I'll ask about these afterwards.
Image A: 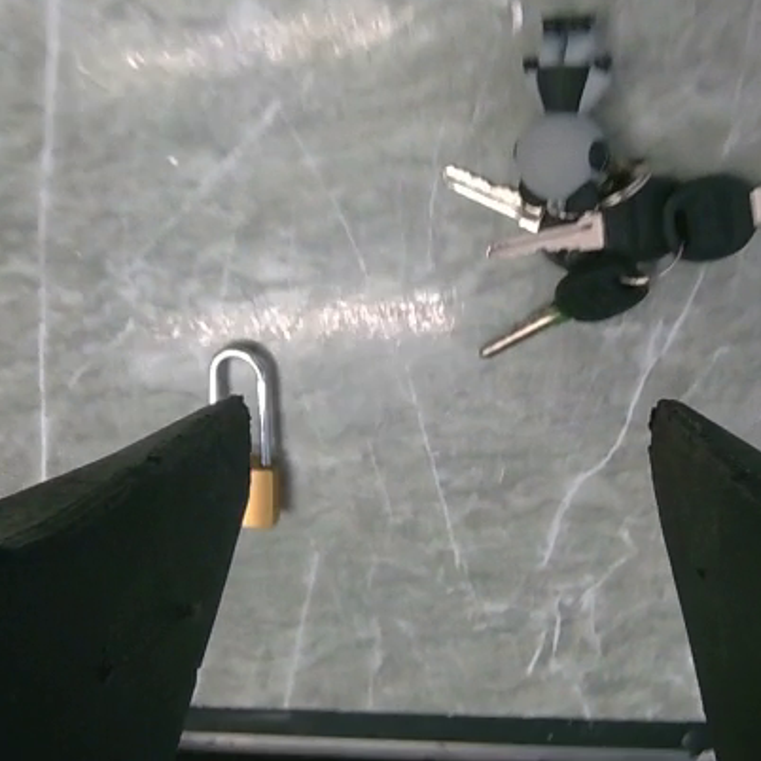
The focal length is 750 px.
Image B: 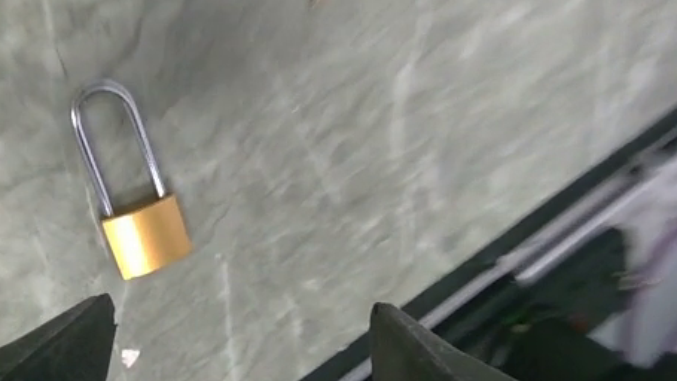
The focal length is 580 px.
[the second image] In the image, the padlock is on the left.
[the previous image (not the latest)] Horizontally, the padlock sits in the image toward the left.
